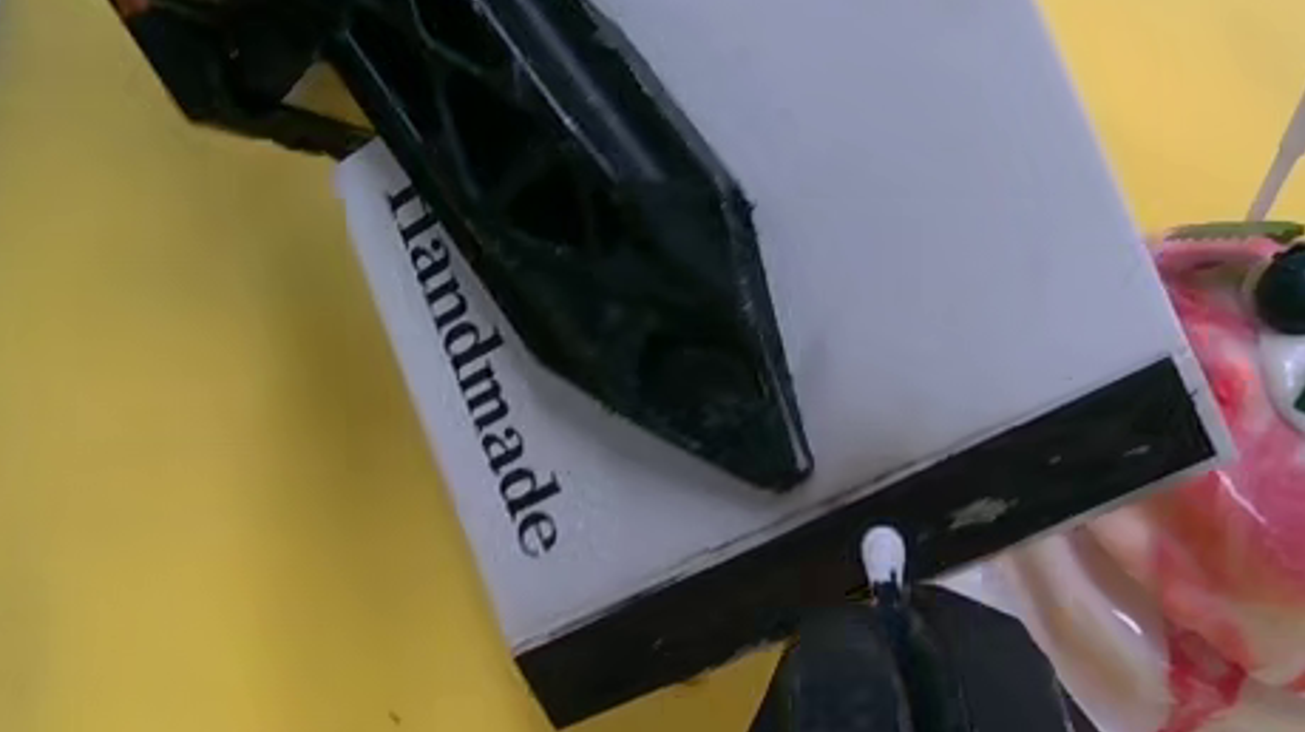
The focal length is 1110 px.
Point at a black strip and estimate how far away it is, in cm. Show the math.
Pixel: (1130, 432)
Endpoints: (539, 697), (1192, 406)
Size in the image = √((1192 − 539)² + (697 − 406)²) = 715 px
True size ≈ 7.9 cm
Distance from the camera = focal length × true size ÷ size in the image = 1110 × 7.9 ÷ 715 = 12.3 cm
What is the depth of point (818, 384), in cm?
11.8
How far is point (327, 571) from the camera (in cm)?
19.6
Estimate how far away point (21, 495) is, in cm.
19.3
